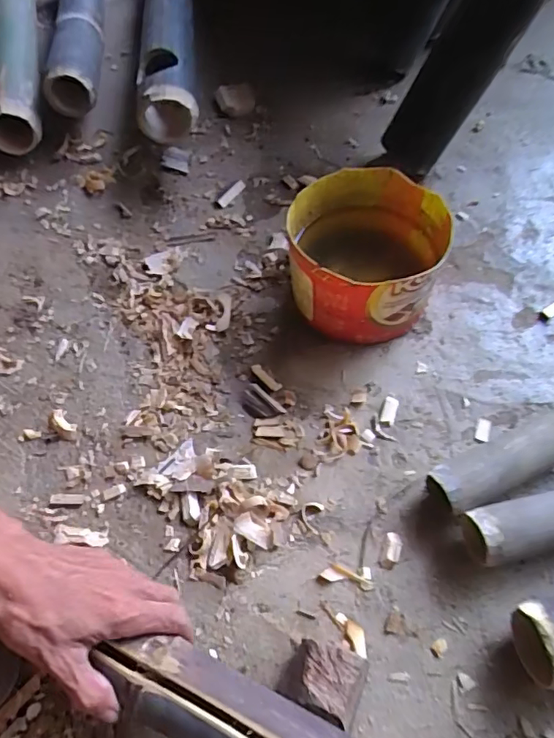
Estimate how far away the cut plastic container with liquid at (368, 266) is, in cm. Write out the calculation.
Endpoints: (366, 167), (366, 345)
Real size: about 17.7 cm
Size in the image = 345 - 167 = 178 px
Focal length: about 530 px
Distance = focal length * real size / size in the image = 530 * 17.7 / 178 = 52.7 cm
